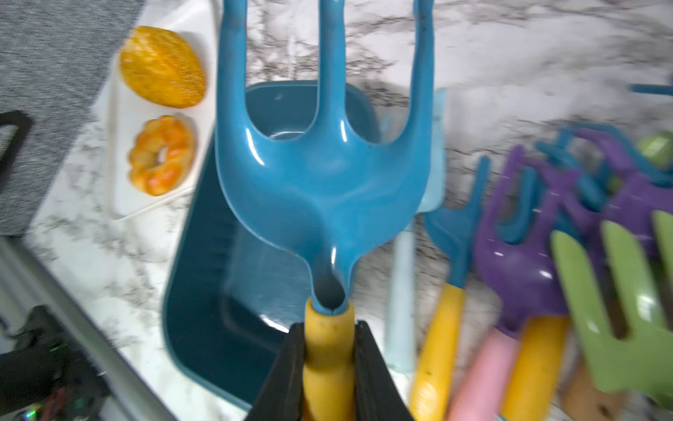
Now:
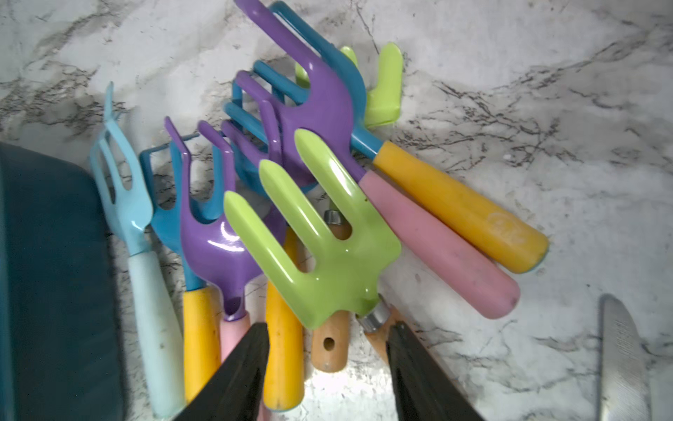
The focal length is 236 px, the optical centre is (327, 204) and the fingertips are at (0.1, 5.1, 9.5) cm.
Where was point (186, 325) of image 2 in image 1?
[444, 312]
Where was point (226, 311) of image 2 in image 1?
[506, 326]
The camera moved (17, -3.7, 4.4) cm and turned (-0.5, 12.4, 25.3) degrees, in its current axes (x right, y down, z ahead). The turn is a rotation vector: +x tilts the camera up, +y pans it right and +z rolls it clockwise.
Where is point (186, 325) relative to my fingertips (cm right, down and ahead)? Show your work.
Match in image 1: (444, 312)
Lens distortion: small
With the camera's turn undone = (444, 312) rotated by (0.5, -12.4, -25.3) degrees = (417, 256)
Parallax in x = 417 - 186 = 231 px
Pixels from centre = 417 - 327 = 90 px
Depth = (focal length * move right - pixels from centre * move ahead) / parallax = (236 * 17 - 90 * 4.4) / 231 = (4012 - 396) / 231 = 3616 / 231 = 15.7 cm
Right of the camera ≈ -9.5 cm
Down from the camera ≈ 7.5 cm
Offset = (right, down, depth) - fingertips = (-9.5, 7.5, 15.7) - (0.1, 5.1, 9.5) = (-9.6, 2.4, 6.2) cm
Would the fingertips close on that exact spot? no
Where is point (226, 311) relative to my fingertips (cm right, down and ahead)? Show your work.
Match in image 1: (506, 326)
Lens distortion: small
With the camera's turn undone = (506, 326) rotated by (0.5, -12.4, -25.3) degrees = (465, 241)
Parallax in x = 465 - 226 = 239 px
Pixels from centre = 465 - 327 = 138 px
Depth = (focal length * move right - pixels from centre * move ahead) / parallax = (236 * 17 - 138 * 4.4) / 239 = (4012 - 607.2) / 239 = 3404.8 / 239 = 14.2 cm
Right of the camera ≈ -6.1 cm
Down from the camera ≈ 6.0 cm
Offset = (right, down, depth) - fingertips = (-6.1, 6.0, 14.2) - (0.1, 5.1, 9.5) = (-6.2, 0.9, 4.7) cm
Would the fingertips close on that exact spot? no
